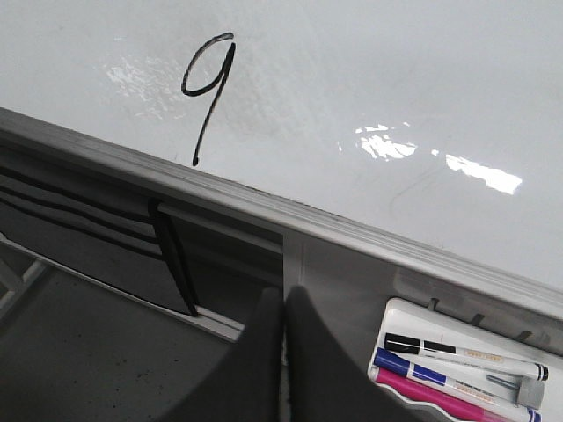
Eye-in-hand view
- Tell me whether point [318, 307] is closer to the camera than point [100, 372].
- Yes.
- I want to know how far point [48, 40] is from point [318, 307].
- Straight line: 371 millimeters.
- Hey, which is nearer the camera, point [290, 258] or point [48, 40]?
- Should be point [48, 40].
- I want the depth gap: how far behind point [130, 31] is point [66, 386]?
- 712 millimeters more distance.
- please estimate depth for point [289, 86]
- Looks like 302 millimeters.
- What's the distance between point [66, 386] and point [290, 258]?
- I get 901 millimeters.
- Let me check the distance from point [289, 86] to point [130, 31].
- roughly 136 millimeters
